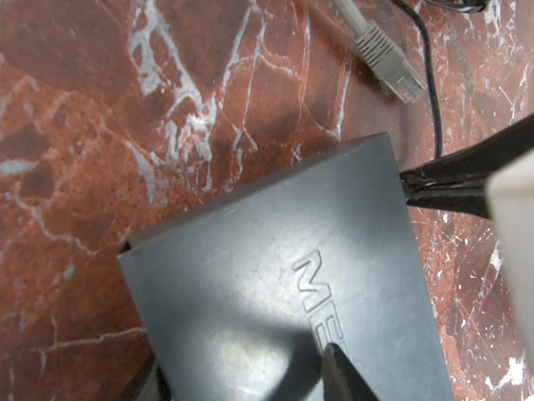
Would a coin placed midway between the grey network connector @ column 389, row 63 and the dark grey switch @ column 285, row 294 be on the left of the dark grey switch @ column 285, row 294 in the photo? -> No
Of the grey network connector @ column 389, row 63 and the dark grey switch @ column 285, row 294, how many sit further right in the photo than the dark grey switch @ column 285, row 294: one or none? -> One
Is it correct to say that the dark grey switch @ column 285, row 294 sits nearer to the camera than the grey network connector @ column 389, row 63? -> Yes
